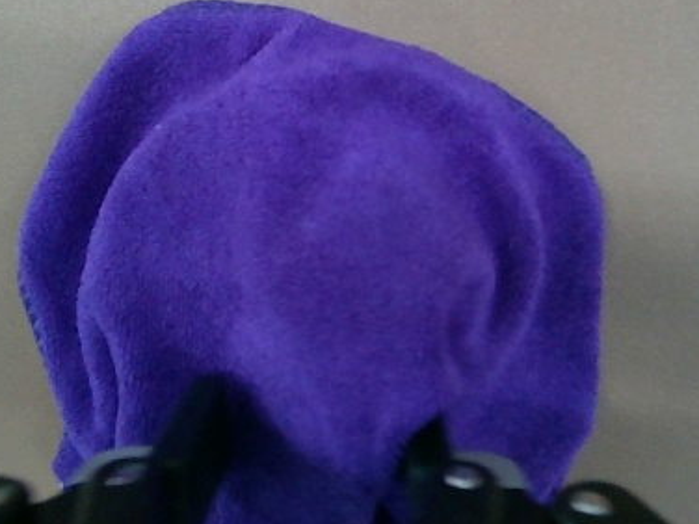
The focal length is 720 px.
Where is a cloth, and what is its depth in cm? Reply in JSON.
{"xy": [283, 201], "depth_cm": 14.4}
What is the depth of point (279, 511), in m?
0.143
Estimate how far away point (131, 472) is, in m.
0.117
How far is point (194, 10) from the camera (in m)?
0.171
